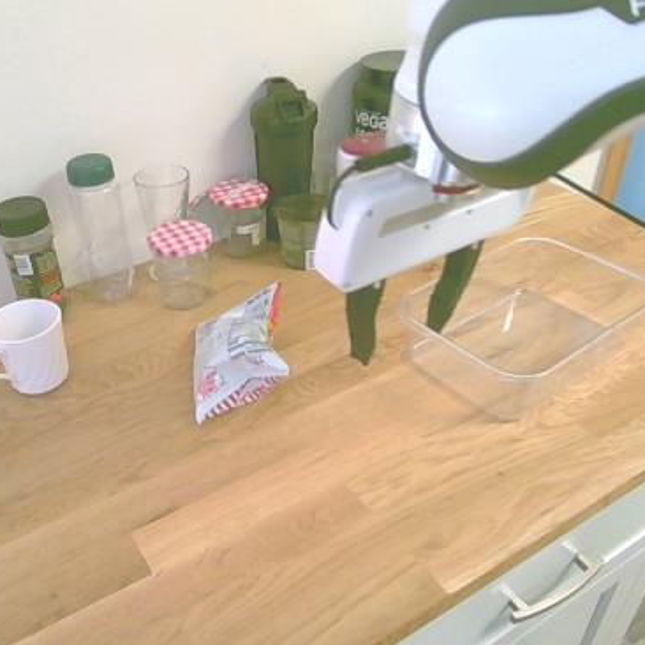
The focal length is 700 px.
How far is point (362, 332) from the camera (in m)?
0.57
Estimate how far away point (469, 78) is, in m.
0.32
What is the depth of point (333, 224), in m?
0.48
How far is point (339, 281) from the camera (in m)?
0.49
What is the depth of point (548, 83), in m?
0.30
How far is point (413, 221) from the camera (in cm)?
50.2
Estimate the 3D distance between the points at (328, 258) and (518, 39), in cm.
21.0
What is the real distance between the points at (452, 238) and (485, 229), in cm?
3.8
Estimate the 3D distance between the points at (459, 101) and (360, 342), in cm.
27.3
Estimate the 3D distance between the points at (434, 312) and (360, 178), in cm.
20.3
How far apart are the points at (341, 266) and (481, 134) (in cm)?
16.7
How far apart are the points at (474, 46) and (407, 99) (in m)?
0.15
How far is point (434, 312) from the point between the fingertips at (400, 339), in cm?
4.2
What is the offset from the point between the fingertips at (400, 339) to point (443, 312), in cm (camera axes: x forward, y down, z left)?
0.2, -2.3, -3.8
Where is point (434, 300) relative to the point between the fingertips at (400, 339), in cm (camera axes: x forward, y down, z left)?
0.6, -3.4, -3.1
